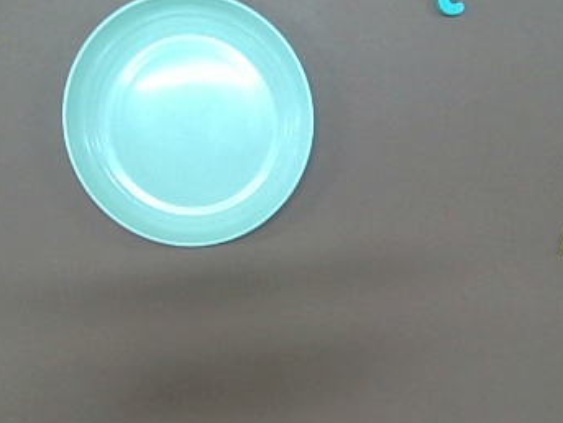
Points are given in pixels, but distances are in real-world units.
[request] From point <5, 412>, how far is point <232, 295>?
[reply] 9.1 in.
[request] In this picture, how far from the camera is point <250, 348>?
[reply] 22.0 in.
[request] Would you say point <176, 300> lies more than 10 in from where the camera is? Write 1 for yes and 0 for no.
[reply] 1
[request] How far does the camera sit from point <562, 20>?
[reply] 21.6 in.
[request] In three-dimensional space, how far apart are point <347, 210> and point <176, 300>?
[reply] 6.6 in.
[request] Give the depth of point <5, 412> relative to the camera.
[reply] 21.5 in.
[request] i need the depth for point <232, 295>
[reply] 21.7 in.
